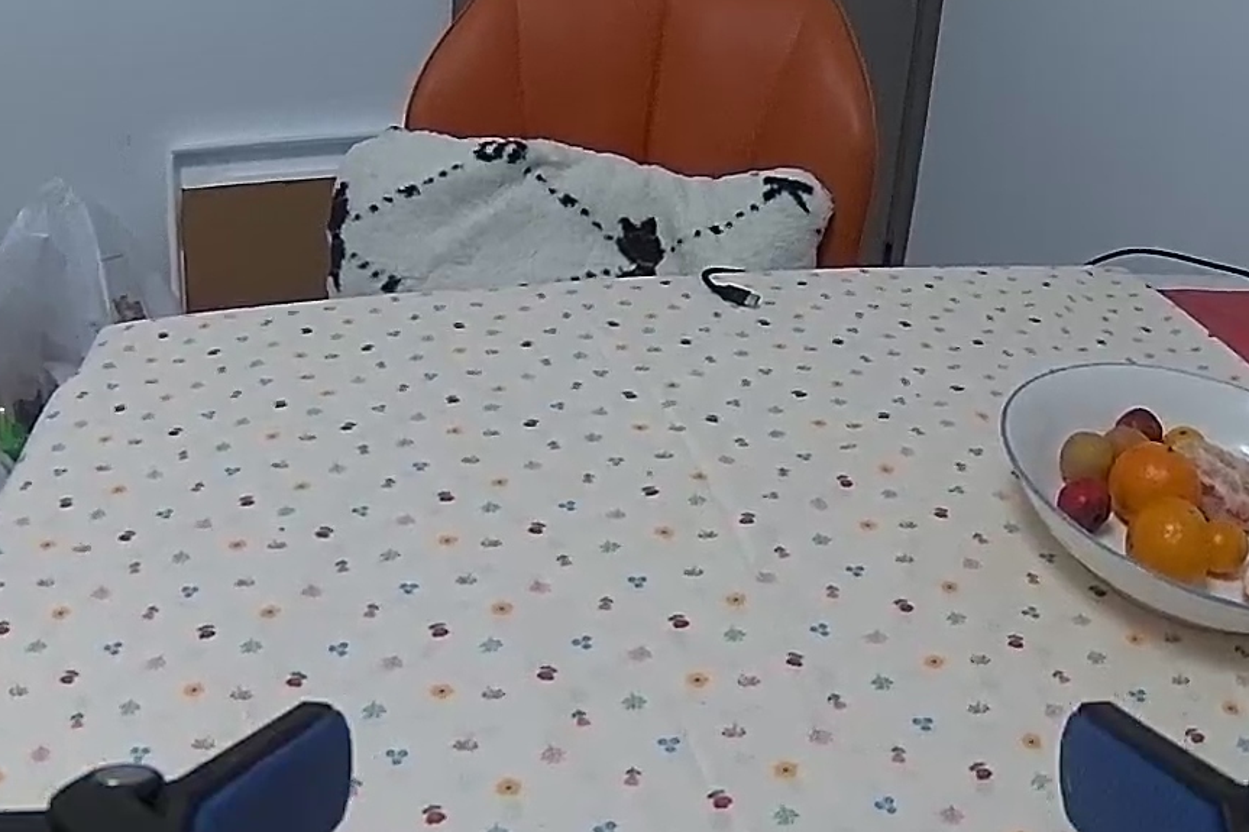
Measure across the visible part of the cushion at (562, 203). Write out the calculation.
Physical size ≈ 47.7 cm
Edge pixels: (333, 216), (827, 188)
Size in the image = sqrt((827 - 333)^2 + (216 - 188)^2) = 495 px
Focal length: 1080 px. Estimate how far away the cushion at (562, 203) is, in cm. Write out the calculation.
Distance = focal length * physical size / size in the image = 1080 * 47.7 / 495 = 104.1 cm
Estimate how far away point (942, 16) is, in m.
1.89
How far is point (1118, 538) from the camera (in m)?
0.46
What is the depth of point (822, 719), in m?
0.37
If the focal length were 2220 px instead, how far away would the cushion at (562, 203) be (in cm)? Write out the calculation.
Distance = focal length * physical size / size in the image = 2220 * 47.7 / 495 = 213.9 cm
